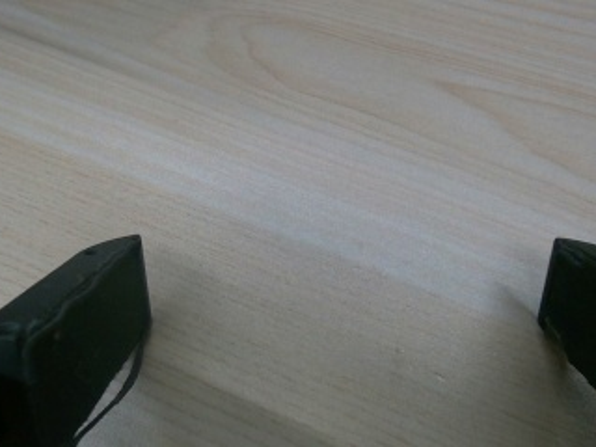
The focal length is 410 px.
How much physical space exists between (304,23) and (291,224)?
0.082 m

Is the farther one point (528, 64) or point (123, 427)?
point (528, 64)

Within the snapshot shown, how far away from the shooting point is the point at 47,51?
5.62 inches

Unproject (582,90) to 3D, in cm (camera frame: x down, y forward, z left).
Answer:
(-4.4, 13.0, -9.3)

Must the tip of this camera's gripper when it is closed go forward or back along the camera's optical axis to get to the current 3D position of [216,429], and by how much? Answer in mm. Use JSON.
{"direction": "back", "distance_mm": 25}

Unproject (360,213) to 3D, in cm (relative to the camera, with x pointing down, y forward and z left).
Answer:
(-0.3, 11.1, -1.7)

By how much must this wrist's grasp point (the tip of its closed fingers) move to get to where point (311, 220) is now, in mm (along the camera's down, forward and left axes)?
(-7, -2, 7)

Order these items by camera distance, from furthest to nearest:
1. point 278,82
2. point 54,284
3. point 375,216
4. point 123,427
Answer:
point 278,82
point 375,216
point 123,427
point 54,284

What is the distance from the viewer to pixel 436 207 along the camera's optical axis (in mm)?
111

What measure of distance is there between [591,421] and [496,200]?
0.057 meters

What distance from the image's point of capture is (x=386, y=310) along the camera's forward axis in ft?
0.323

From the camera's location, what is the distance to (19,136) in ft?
0.411

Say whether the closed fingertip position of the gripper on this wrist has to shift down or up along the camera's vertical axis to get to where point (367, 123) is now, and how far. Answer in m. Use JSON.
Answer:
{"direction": "up", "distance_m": 0.037}

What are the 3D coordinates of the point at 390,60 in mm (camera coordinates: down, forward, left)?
(-56, 138, -32)

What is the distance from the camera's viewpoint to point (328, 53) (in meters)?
0.140

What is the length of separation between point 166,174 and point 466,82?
100 millimetres

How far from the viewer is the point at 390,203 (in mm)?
112

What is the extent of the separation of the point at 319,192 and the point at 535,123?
0.072 m

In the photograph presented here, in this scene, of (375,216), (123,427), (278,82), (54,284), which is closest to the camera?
(54,284)

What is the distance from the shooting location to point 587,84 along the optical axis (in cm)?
13.1

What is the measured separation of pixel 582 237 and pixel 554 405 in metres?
0.045

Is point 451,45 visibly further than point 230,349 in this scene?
Yes

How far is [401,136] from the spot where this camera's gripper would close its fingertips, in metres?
0.040

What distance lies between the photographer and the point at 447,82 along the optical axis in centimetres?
13.2

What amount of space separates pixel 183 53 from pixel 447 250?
109mm

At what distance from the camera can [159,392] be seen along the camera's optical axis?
9.1 centimetres

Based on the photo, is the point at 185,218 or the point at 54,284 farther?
the point at 185,218
